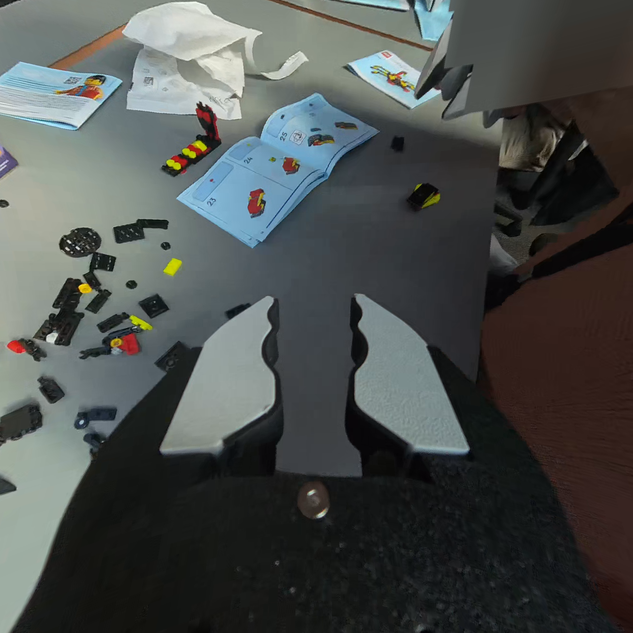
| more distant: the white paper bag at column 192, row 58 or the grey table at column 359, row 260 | white paper bag |
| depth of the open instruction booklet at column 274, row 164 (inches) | 11 |
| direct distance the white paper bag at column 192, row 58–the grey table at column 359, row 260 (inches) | 13 |
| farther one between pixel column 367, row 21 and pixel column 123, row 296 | pixel column 367, row 21 |
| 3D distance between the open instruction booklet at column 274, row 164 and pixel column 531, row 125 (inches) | 33 |
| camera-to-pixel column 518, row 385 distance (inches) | 7 |
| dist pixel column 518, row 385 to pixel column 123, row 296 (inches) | 13 |
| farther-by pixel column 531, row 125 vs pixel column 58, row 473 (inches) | 21 |
